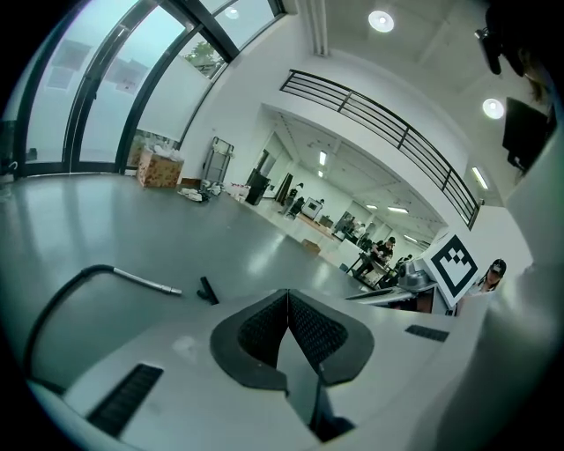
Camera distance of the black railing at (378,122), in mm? 2064 mm.
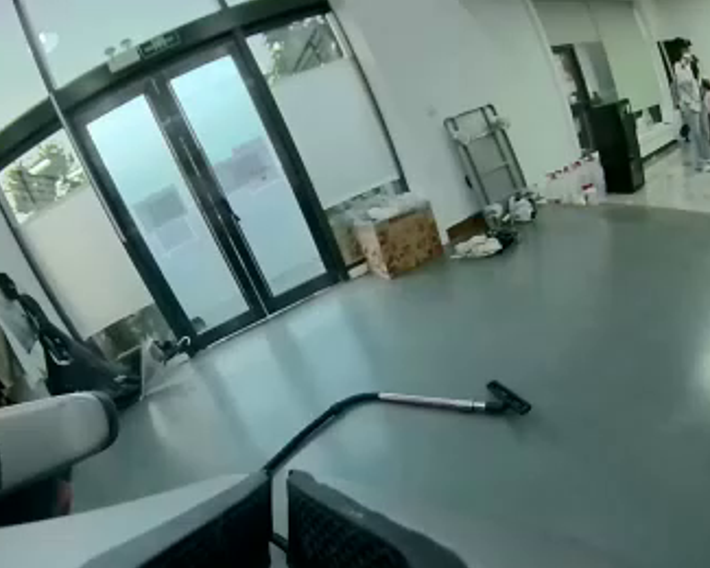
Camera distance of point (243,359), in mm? 2278 mm.
